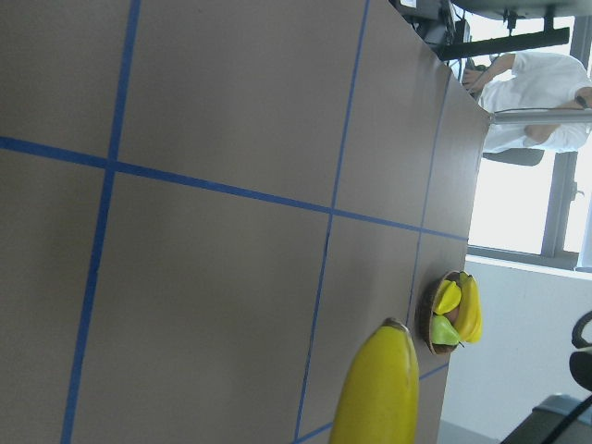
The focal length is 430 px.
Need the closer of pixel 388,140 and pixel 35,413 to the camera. pixel 35,413
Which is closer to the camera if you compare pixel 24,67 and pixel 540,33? pixel 24,67
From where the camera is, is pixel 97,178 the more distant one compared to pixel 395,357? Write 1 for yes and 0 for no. 1
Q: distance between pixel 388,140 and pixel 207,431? 60.3 centimeters
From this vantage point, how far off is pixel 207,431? 55.7 centimeters
